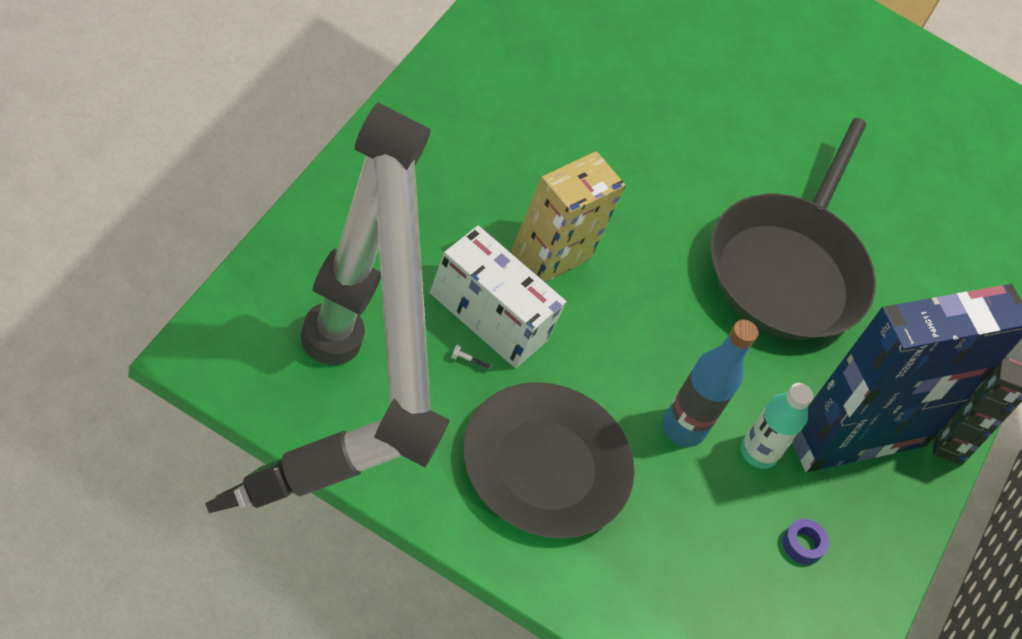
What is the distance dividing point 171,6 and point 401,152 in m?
1.753

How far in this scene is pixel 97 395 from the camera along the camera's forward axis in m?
2.942

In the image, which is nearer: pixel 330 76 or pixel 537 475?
pixel 537 475

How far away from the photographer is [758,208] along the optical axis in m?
2.437

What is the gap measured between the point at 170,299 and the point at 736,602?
4.475 feet

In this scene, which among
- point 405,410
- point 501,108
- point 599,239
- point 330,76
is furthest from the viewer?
point 330,76

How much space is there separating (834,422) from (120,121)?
1671 mm

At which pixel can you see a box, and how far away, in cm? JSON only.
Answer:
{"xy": [568, 216], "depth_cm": 218.1}

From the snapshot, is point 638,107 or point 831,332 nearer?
point 831,332

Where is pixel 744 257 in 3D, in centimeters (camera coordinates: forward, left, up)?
(241.4, -32.6, 8.6)

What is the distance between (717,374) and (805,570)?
0.923ft

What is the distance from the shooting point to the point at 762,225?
96.59 inches

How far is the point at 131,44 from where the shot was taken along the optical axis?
338.0 centimetres

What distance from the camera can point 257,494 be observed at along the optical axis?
6.178 feet

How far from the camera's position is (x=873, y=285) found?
238.8cm

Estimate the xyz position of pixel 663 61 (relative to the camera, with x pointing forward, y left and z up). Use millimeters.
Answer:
(2592, -229, 386)

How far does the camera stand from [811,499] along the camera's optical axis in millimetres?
2222

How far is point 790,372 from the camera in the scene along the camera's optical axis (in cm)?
232.7
